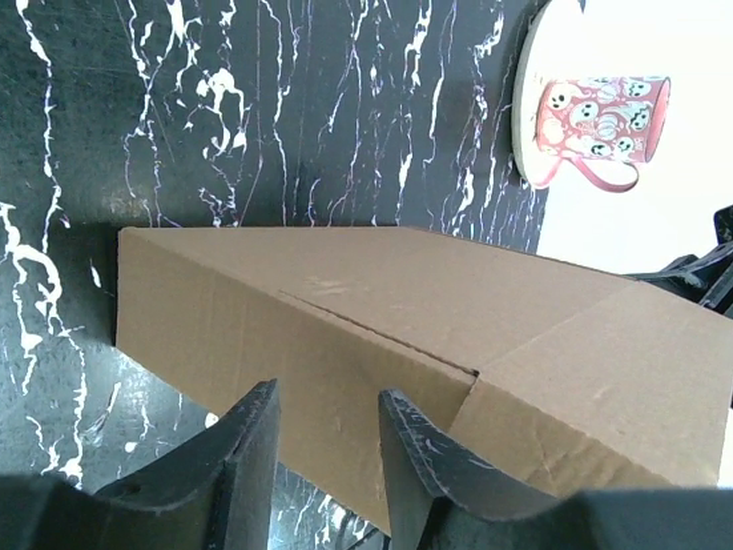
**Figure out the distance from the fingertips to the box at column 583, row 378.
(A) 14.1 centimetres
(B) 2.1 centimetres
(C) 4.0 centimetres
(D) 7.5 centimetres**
D

